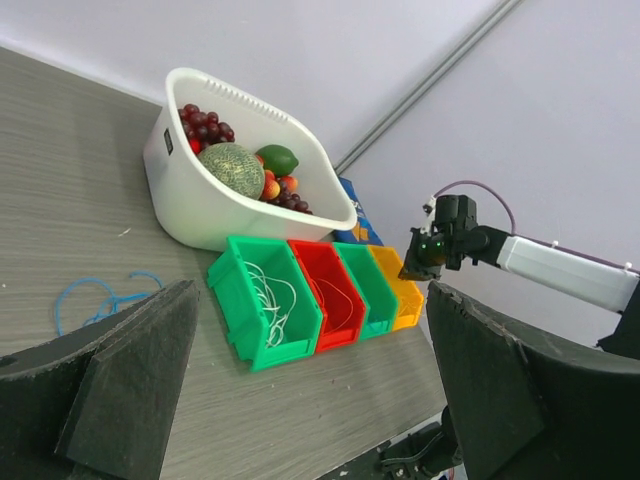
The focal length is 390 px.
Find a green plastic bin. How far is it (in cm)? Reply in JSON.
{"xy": [230, 280], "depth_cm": 54.4}
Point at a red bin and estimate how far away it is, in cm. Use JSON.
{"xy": [343, 307], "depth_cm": 68.4}
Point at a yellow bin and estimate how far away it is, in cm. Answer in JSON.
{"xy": [407, 292], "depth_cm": 87.4}
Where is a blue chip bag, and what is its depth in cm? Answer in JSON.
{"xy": [363, 234], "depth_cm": 99.3}
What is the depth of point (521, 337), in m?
0.089
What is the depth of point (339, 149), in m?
1.161
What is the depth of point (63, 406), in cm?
7.0
